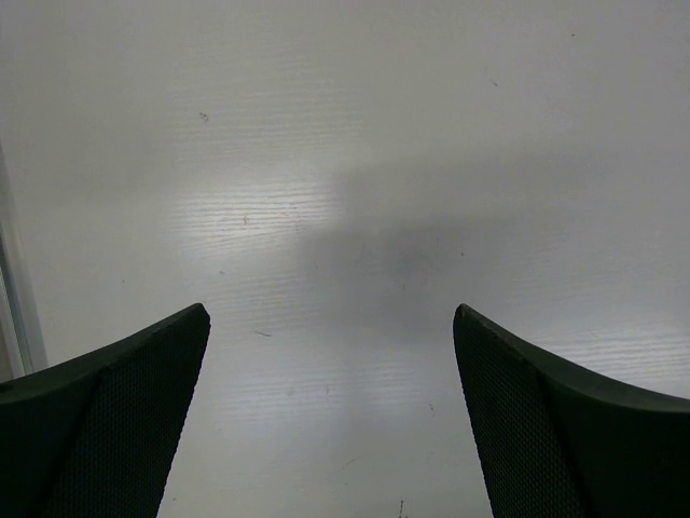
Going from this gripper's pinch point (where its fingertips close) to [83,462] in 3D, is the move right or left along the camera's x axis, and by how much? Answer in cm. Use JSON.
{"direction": "left", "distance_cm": 4.3}

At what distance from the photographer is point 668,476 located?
0.053 meters

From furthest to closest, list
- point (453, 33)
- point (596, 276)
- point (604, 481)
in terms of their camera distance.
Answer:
point (596, 276) → point (453, 33) → point (604, 481)

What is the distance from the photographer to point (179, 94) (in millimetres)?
310

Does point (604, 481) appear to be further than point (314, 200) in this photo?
No

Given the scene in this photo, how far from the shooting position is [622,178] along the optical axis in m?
0.316

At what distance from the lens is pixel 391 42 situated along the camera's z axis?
305 millimetres

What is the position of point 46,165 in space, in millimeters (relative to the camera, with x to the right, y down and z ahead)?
(-225, -74, 317)

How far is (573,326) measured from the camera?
13.01 inches

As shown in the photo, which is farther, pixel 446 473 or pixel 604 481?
pixel 446 473

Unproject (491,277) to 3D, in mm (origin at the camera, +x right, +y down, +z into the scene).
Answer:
(113, 11, 326)

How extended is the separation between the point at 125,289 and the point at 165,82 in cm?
16.0

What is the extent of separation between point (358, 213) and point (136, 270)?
0.177m

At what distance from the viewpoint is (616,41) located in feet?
1.000

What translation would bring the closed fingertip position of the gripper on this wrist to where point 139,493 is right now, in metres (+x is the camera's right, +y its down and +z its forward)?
(-0.043, 0.038, -0.050)

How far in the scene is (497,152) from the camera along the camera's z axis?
0.315 m

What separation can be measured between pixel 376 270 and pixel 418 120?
0.380 feet

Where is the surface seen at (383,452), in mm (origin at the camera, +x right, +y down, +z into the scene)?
(31, 155, 344)

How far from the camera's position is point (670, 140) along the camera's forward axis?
313 millimetres

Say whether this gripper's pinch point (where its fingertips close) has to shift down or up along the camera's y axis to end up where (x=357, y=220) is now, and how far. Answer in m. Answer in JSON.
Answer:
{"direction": "up", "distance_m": 0.049}

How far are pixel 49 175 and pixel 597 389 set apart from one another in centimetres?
37.3

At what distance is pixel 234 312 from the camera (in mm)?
330

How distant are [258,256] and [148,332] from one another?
0.214 metres

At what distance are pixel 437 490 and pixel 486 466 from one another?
27.5 centimetres

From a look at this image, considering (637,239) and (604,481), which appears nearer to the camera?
(604,481)

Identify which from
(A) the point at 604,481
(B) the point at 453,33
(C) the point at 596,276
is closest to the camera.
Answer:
(A) the point at 604,481

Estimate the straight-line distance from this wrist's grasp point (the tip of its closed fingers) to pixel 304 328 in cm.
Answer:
18.7
